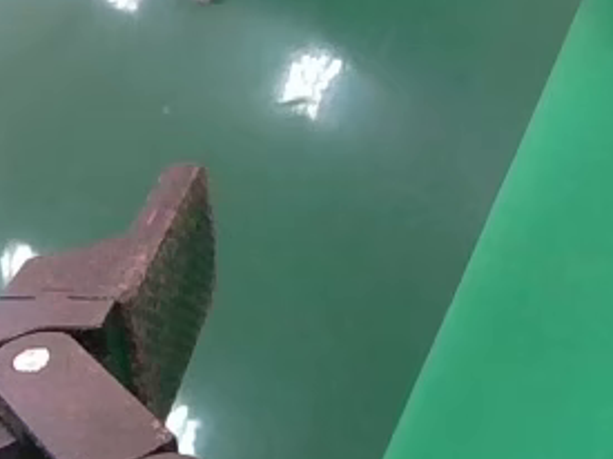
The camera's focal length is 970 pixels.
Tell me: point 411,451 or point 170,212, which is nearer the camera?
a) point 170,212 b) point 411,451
a
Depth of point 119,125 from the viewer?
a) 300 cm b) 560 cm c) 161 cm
c
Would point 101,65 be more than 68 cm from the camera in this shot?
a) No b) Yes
b
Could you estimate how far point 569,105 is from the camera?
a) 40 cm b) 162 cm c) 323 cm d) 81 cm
a
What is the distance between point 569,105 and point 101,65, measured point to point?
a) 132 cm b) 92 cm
a
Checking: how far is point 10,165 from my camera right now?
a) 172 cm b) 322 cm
a
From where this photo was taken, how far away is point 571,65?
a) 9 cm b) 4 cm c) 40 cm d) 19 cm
c
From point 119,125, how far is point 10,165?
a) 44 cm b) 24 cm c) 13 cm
b
